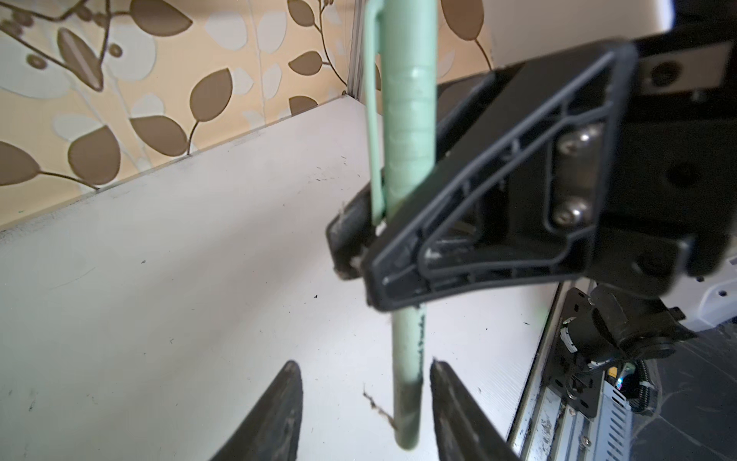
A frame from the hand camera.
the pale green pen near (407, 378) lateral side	right
